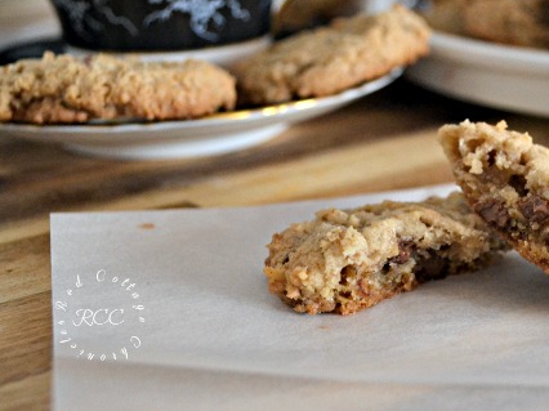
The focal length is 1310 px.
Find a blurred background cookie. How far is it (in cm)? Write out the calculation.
Location: (331, 57)
Edge pixels: (239, 85), (427, 28)
Apparent size = √((427 − 239)² + (85 − 28)²) = 196 px
Physical size ≈ 6.5 cm
Depth = focal length × physical size ÷ apparent size = 1310 × 6.5 ÷ 196 = 43.4 cm
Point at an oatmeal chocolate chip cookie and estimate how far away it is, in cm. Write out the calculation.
Location: (374, 251)
Edge pixels: (266, 275), (492, 233)
Apparent size = √((492 − 266)² + (275 − 233)²) = 230 px
Physical size ≈ 6.1 cm
Depth = focal length × physical size ÷ apparent size = 1310 × 6.1 ÷ 230 = 34.7 cm
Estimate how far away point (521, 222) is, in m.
0.348
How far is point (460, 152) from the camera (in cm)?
35.7
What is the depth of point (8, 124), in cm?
39.2
